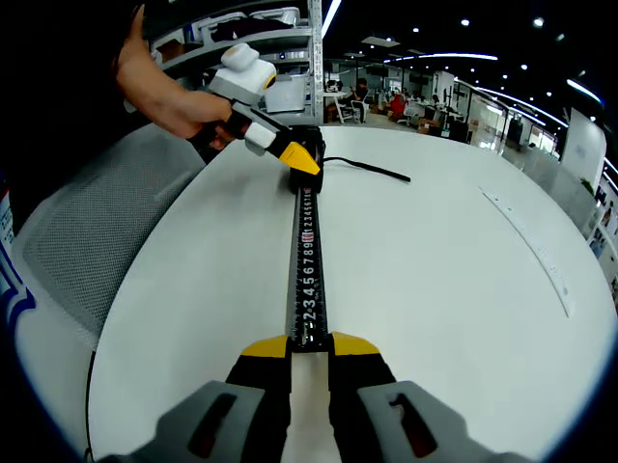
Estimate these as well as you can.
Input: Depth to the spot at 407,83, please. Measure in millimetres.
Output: 4004 millimetres
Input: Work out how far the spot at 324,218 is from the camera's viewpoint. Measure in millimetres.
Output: 237 millimetres
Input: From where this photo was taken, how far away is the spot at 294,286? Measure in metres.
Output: 0.152 metres
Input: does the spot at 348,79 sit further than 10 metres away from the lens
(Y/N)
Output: N
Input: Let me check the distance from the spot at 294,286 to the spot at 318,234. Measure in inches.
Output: 2.5 inches
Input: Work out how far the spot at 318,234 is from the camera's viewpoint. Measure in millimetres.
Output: 196 millimetres
